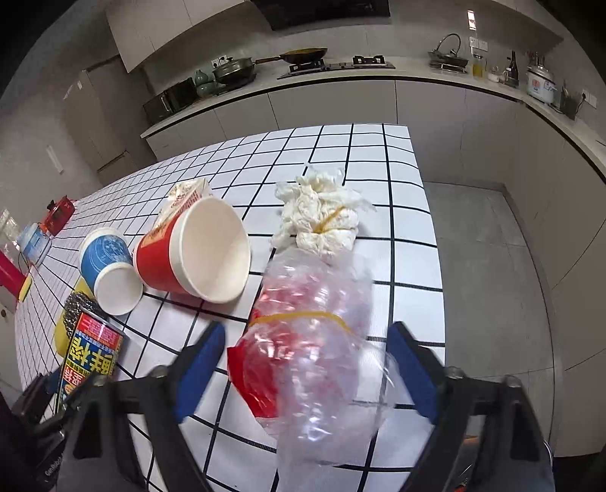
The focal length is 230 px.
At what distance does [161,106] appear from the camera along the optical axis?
1415mm

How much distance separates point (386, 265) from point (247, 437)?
0.475 feet

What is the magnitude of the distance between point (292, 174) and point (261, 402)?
0.752ft

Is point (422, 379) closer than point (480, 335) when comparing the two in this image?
Yes

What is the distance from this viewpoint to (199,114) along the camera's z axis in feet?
4.409

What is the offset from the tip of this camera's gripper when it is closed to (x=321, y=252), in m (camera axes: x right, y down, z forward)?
(0.008, -0.041, 0.002)

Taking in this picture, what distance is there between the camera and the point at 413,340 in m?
0.089

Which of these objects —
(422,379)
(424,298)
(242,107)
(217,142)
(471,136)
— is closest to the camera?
(422,379)

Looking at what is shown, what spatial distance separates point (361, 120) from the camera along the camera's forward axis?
3.989 ft

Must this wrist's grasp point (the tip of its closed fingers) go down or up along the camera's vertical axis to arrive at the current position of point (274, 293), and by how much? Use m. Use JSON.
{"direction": "up", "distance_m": 0.021}

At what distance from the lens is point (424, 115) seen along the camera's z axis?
3.475 ft

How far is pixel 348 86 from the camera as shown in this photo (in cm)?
104.5

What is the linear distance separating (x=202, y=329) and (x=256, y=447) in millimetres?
92

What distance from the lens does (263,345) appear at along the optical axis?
87 mm

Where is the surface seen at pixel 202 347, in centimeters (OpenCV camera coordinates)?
(-4.3, 3.7, 8.6)

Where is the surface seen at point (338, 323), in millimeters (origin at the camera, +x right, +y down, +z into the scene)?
(15, 28, 101)

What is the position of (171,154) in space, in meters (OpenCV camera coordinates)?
(-1.202, -0.964, 1.687)

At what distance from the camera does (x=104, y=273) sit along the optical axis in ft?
0.478

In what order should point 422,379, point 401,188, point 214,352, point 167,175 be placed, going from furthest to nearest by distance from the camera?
point 167,175, point 401,188, point 214,352, point 422,379

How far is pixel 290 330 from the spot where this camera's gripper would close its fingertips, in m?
0.039

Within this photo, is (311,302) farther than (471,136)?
No

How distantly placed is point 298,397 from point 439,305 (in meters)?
0.108

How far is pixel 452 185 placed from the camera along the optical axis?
140.2 cm

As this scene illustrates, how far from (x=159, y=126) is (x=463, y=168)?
241.8 centimetres

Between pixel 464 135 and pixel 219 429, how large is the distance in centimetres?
168.5

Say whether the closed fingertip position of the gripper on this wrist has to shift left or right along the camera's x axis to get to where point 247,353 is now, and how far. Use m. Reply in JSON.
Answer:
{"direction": "left", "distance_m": 0.025}
